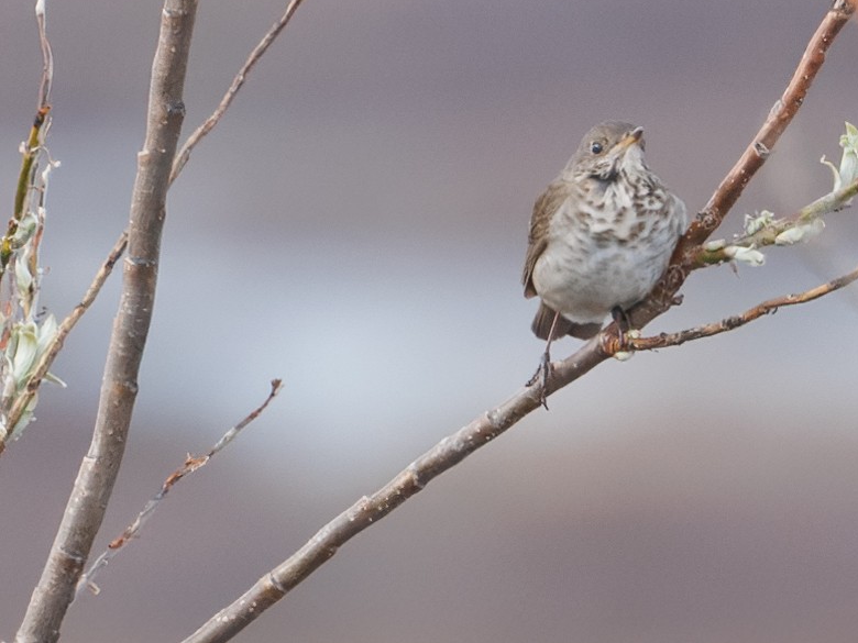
### Measure the width of the bird seen at (598,236) from the image.
[1] 2.7 in
[2] 4.5 in
[3] 7.6 in
1

